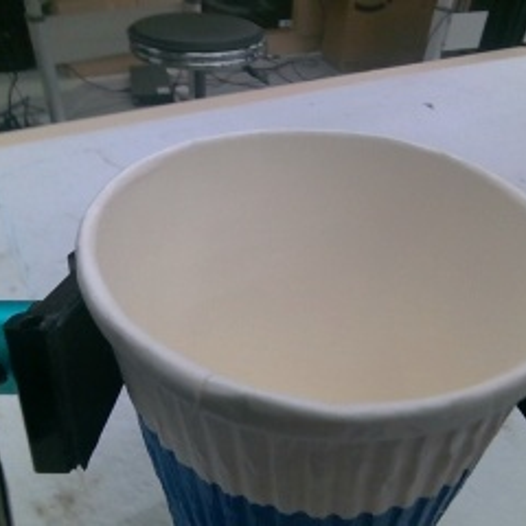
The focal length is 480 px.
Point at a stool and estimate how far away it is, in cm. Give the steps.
Position in the image: (202, 42)
Endpoints: (134, 55), (259, 55)
Size in pixels = 259 − 134 = 125 px
Actual size ≈ 27.7 cm
Depth = focal length × actual size / size in pixels = 480 × 27.7 / 125 = 106.4 cm
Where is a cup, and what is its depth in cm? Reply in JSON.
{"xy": [305, 235], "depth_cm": 10.1}
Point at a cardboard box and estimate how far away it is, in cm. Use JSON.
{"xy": [378, 29], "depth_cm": 246.9}
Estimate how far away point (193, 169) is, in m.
0.096
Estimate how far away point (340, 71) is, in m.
2.588
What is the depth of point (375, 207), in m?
0.097
